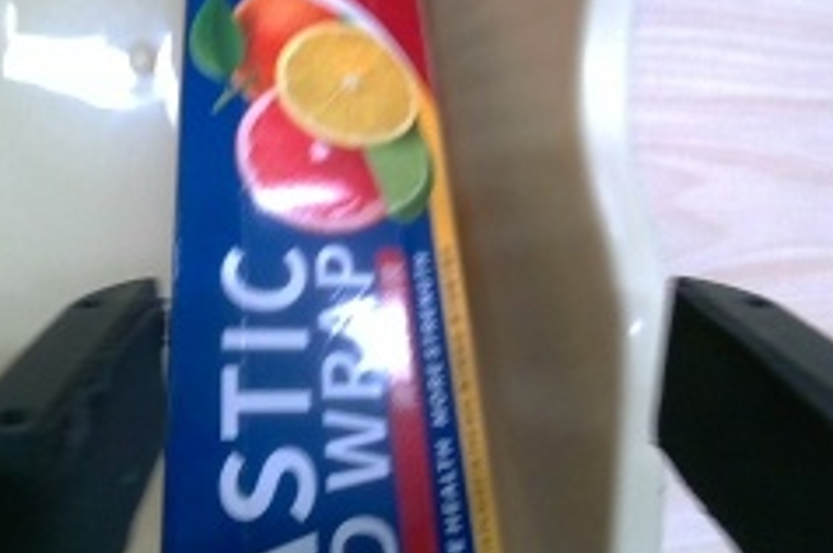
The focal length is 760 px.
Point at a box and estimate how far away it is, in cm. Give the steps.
Pixel: (299, 386)
Endpoints: (173, 280), (463, 280)
Apparent span = 463 - 173 = 290 px
True span ≈ 5.0 cm
Depth = focal length · true span / apparent span = 760 · 5.0 / 290 = 13.1 cm
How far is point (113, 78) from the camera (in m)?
0.24
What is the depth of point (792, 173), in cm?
30.4
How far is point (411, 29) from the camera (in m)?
0.16
